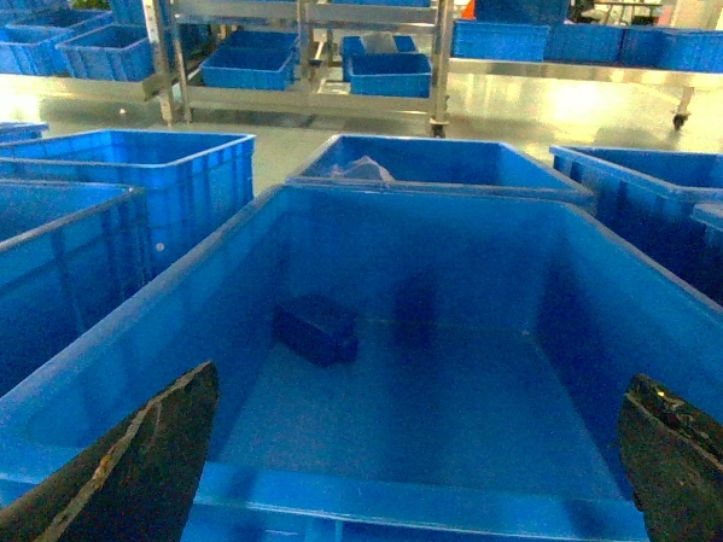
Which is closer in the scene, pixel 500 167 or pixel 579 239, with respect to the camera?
pixel 579 239

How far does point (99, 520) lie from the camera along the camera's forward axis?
0.222 ft

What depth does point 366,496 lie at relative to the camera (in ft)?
0.464

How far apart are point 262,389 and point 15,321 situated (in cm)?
19.5

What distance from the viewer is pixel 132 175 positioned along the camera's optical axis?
0.615m

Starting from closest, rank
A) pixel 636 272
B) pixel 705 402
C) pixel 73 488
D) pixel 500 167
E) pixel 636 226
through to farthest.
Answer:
1. pixel 73 488
2. pixel 705 402
3. pixel 636 272
4. pixel 636 226
5. pixel 500 167

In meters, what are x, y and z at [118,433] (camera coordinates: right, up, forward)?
(-0.038, -0.026, 0.077)

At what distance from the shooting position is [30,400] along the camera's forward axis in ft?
0.558

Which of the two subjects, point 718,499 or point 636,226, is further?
point 636,226

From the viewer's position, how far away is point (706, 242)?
494 mm

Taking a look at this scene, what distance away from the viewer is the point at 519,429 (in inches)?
15.92

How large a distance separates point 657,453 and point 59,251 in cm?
41.9

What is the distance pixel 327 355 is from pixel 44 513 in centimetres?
41.3

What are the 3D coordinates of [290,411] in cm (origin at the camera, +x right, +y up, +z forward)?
(-6.2, -12.2, 42.2)

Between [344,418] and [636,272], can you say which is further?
[344,418]

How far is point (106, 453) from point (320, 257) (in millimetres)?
483

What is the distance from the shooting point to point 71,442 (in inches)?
7.47

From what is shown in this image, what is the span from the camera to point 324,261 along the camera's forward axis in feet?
1.824

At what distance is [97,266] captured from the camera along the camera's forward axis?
0.439 metres

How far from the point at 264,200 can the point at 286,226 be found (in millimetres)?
74

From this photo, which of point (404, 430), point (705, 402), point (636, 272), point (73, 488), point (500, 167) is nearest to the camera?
point (73, 488)

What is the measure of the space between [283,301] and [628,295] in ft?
1.075

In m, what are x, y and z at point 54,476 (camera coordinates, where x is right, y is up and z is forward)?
(-0.043, -0.029, 0.070)
